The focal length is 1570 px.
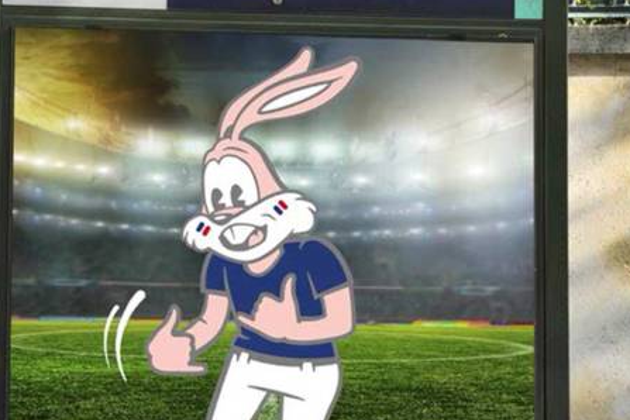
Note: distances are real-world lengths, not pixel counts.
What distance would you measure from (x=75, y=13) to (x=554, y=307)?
1.45 m

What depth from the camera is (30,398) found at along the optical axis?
13.0 feet

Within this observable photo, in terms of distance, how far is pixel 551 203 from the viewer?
4123mm

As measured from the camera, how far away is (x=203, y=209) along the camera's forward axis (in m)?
3.99

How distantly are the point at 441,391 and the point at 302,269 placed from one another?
1.59 ft

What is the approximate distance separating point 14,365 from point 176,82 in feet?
2.71

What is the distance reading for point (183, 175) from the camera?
157 inches

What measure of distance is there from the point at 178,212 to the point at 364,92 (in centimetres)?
57

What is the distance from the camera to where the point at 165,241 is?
3.97 m

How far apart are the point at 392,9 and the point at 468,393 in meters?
1.02

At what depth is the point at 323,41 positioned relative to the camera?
13.3 feet

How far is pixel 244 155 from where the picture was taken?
13.1 ft

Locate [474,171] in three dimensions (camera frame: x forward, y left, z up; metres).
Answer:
(4.09, -0.41, 0.10)

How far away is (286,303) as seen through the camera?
13.2ft

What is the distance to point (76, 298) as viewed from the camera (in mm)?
3941

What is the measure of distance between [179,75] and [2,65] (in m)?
0.45

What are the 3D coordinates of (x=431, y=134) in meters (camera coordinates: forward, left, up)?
(4.06, -0.30, 0.19)

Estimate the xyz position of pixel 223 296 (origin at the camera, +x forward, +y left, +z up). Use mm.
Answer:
(3999, 233, -221)
